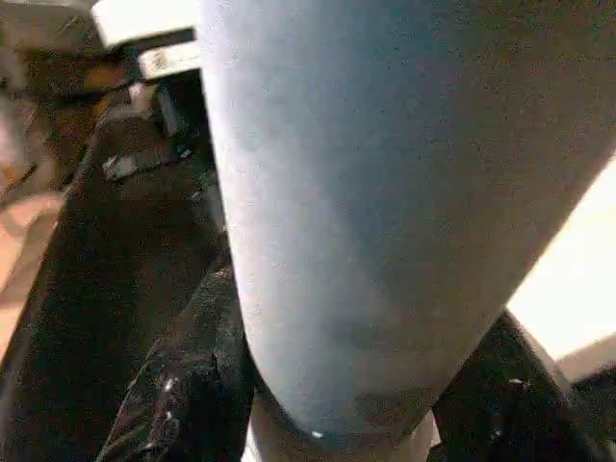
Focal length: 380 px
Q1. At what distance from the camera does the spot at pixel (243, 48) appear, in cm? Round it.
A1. ~4cm.

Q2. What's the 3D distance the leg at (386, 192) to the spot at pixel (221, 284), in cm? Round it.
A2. ~6cm.

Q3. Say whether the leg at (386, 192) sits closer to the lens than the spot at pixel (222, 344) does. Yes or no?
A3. Yes.

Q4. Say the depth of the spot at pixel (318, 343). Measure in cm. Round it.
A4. ~6cm.

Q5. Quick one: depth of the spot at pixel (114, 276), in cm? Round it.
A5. ~22cm.

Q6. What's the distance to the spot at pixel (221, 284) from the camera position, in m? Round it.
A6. ~0.09m.

